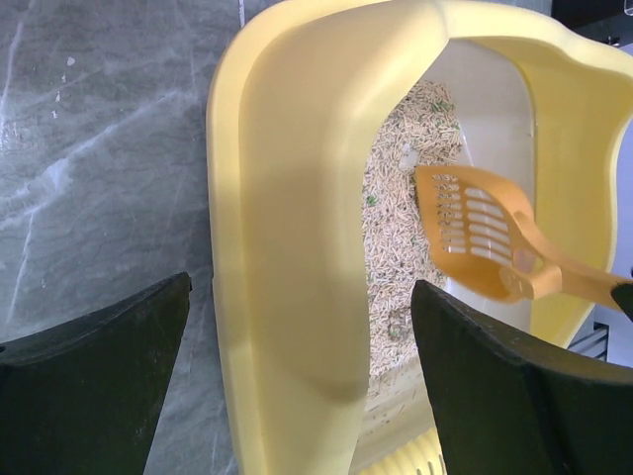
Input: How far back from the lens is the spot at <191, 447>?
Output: roughly 10.4 inches
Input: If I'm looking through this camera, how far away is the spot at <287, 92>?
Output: roughly 5.7 inches
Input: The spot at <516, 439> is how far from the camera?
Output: roughly 2.8 inches
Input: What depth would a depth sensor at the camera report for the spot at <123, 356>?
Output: roughly 3.9 inches
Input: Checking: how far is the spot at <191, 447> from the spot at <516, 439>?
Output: roughly 10.0 inches
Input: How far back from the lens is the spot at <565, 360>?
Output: roughly 2.9 inches
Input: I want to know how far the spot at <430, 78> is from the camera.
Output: roughly 12.7 inches
